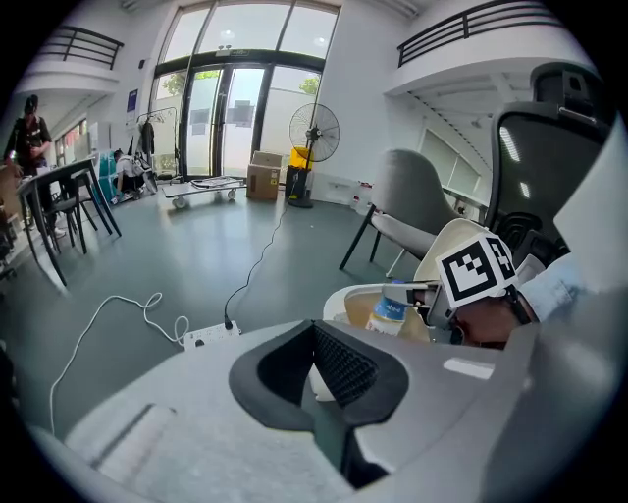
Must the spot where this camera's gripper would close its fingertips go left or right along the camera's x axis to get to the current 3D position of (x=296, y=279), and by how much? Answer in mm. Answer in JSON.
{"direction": "left", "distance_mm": 111}

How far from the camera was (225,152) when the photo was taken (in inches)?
94.42

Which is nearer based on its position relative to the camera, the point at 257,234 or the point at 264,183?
the point at 257,234

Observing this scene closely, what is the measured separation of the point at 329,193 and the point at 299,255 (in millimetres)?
2043

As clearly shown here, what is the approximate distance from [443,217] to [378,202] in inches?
11.24

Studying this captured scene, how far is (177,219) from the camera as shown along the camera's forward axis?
1193 millimetres

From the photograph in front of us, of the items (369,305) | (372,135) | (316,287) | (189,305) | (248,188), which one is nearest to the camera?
(369,305)

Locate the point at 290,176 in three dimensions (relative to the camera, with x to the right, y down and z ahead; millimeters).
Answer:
(-385, -1232, 2356)

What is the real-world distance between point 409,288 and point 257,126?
10.966 feet

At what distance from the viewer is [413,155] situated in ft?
1.312

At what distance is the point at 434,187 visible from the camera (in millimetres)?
408

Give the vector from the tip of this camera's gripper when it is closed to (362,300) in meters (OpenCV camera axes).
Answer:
(0.109, 0.069, 0.225)

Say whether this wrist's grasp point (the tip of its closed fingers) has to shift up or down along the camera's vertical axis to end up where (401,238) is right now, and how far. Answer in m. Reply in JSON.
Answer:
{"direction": "up", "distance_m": 0.105}

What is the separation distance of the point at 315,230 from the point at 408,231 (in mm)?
982

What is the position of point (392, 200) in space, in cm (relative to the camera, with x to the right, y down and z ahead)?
(32.4, -19.7, 55.0)

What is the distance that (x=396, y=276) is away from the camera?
110.5cm

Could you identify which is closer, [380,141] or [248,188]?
[248,188]

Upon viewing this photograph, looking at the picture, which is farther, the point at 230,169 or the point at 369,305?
the point at 230,169

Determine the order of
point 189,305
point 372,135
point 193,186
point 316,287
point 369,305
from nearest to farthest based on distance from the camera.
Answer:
point 369,305 → point 189,305 → point 316,287 → point 193,186 → point 372,135

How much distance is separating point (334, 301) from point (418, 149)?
4.090m

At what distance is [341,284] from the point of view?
3.055ft

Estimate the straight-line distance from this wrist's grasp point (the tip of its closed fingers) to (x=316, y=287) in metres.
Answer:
0.778

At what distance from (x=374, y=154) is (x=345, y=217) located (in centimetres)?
165.8

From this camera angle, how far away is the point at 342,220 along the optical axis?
79.71 inches

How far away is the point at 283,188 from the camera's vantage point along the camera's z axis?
2965 mm

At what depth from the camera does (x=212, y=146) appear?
87.93 inches

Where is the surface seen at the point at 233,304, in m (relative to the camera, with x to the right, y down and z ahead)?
(-0.396, 0.271, 0.653)
